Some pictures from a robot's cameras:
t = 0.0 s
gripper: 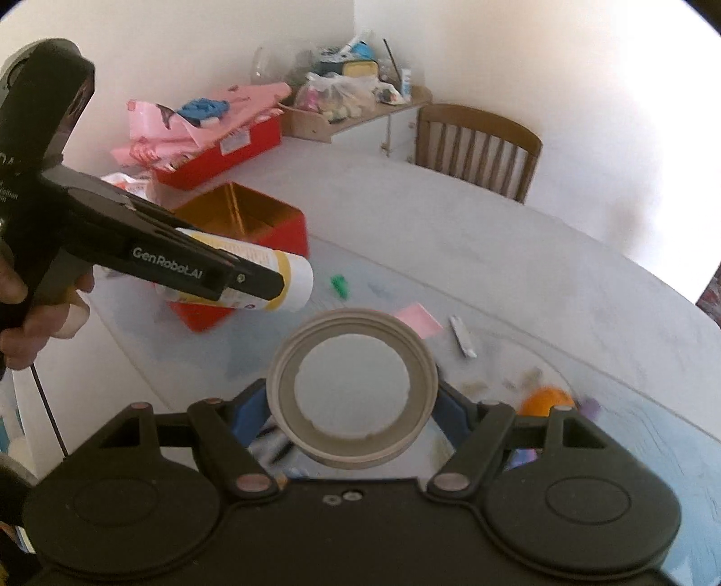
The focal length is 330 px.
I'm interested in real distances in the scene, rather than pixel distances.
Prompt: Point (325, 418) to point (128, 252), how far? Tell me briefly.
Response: ~10.1 centimeters

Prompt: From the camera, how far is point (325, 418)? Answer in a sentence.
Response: The depth is 11.7 centimeters.

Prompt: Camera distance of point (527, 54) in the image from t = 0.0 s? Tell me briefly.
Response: 74.2 centimeters or so.

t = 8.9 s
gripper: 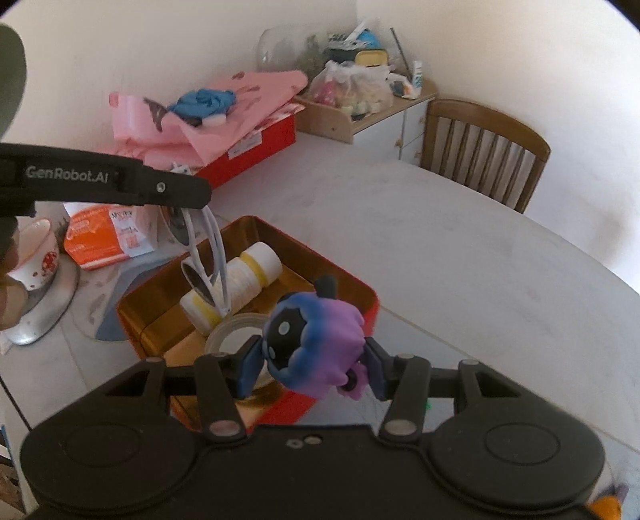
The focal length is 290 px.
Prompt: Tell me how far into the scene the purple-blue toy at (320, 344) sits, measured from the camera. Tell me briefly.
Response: 11.6 centimeters, roughly.

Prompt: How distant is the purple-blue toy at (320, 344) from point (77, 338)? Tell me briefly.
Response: Around 35.3 centimeters, point to point.

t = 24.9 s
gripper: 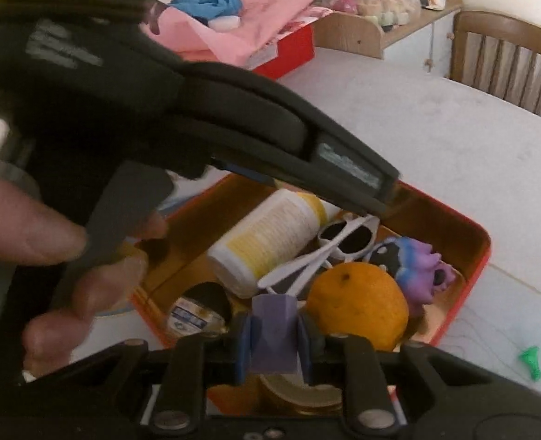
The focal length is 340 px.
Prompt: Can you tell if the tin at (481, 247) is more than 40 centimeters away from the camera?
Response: No

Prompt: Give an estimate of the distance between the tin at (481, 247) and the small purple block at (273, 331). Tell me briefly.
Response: About 15.2 centimeters.

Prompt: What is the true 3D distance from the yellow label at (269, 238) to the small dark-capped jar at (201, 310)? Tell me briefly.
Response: Around 6.6 centimeters, point to point.

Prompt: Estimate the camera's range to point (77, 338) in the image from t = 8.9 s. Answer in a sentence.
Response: That's 28.5 centimeters.

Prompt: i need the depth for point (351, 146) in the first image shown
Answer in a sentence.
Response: I'd estimate 82.2 centimeters.

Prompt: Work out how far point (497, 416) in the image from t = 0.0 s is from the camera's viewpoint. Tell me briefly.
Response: 8.4 centimeters, roughly.

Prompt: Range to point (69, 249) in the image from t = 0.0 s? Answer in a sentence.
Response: The depth is 9.8 centimeters.

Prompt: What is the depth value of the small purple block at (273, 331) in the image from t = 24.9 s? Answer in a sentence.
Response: Its depth is about 11.9 centimeters.

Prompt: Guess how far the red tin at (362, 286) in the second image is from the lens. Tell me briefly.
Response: Approximately 25.4 centimeters.

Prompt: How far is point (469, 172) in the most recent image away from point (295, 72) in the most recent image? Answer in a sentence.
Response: It's about 31.7 centimeters.

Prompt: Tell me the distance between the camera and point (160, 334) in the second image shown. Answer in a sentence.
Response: I'd estimate 28.6 centimeters.

